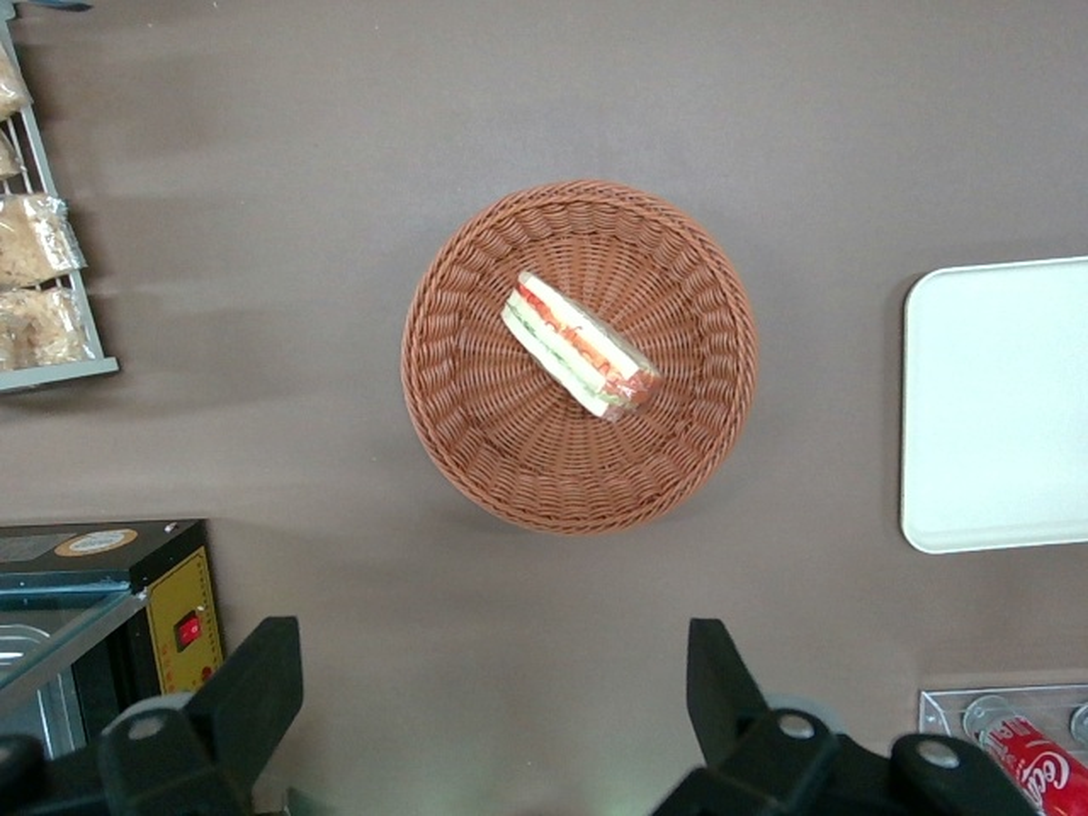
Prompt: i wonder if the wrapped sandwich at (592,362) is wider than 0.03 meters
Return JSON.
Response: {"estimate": true}

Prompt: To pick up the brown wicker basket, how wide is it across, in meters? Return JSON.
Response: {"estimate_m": 0.291}

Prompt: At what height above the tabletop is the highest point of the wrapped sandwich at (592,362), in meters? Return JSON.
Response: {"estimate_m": 0.131}

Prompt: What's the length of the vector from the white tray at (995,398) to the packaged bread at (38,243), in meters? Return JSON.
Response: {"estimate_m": 0.848}

